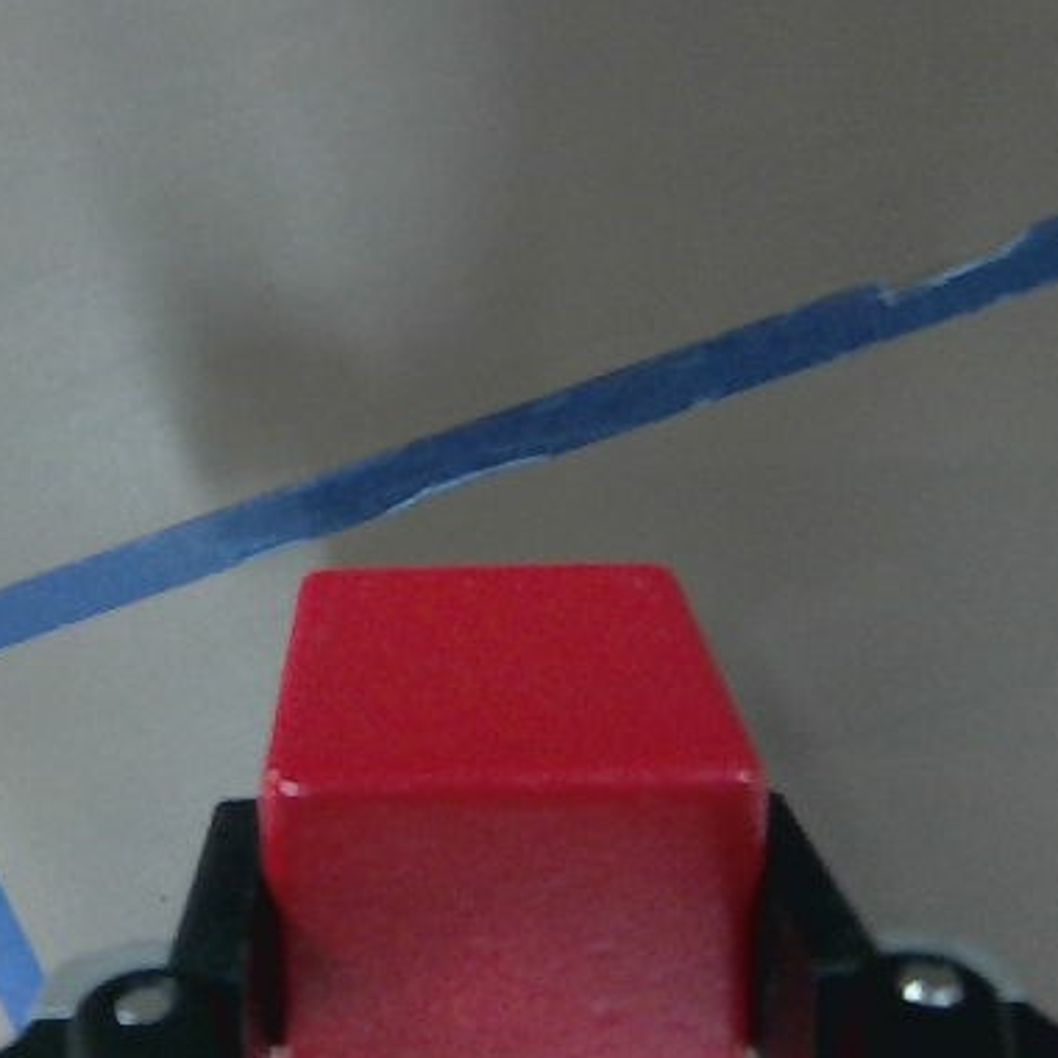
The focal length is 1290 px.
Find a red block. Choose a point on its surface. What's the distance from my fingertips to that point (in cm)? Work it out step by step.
Where the fingertips would meet: at (494, 864), depth: about 16.0 cm
Red block: at (513, 786), depth: about 13.3 cm
Ahead = object depth - fingertip depth = 13.3 - 16.0 = -2.7 cm
Right of the fingertips: about 0.0 cm
Down from the fingertips: about -1.8 cm
Total distance = sqrt(ahead^2 + right^2 + down^2) = sqrt((-2.7)^2 + 0.0^2 + (-1.8)^2) = 3.2 cm
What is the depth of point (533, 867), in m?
0.133
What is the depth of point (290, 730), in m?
0.142
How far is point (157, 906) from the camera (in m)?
0.241
